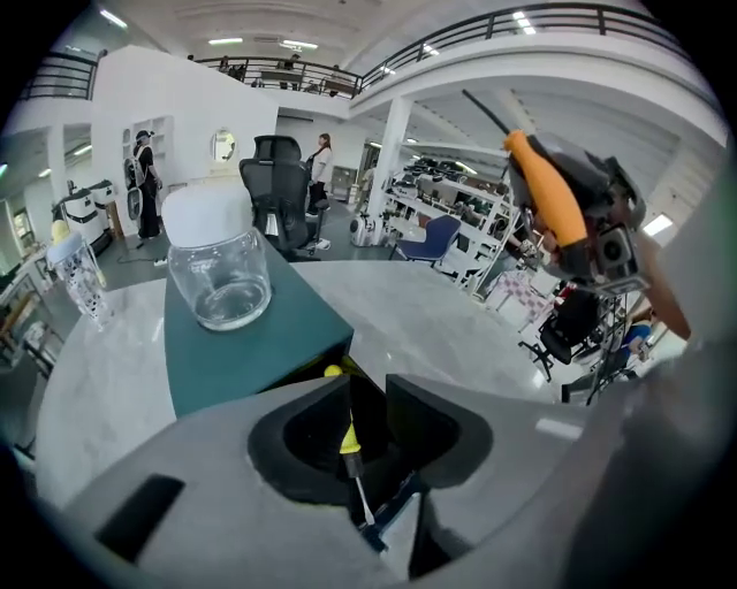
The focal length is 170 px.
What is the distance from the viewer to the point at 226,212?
94.59 inches

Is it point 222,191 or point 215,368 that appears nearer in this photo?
point 215,368

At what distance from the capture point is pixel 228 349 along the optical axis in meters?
0.112

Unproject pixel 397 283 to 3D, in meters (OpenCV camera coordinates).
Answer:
(0.087, -0.017, 0.519)

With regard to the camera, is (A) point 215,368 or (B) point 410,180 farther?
(B) point 410,180

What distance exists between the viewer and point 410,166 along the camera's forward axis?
2.121 meters

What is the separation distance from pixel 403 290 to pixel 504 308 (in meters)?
2.137

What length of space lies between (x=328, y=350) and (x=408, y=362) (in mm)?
222

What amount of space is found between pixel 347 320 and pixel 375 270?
23.7 centimetres

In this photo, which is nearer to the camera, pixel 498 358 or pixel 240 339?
pixel 240 339

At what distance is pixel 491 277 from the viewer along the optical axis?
2.056 m

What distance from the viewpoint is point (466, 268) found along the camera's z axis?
6.434 feet

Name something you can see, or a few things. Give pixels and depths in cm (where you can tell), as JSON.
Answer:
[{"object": "yellow screwdriver", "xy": [348, 438]}, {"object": "box", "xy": [248, 346], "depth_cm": 11.9}]

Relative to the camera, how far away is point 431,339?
0.369 meters

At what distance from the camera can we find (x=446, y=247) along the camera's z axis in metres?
1.566

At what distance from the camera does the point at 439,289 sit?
0.553 meters

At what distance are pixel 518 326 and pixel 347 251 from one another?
2.451m

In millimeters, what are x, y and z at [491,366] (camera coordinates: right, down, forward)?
(284, 180, 337)
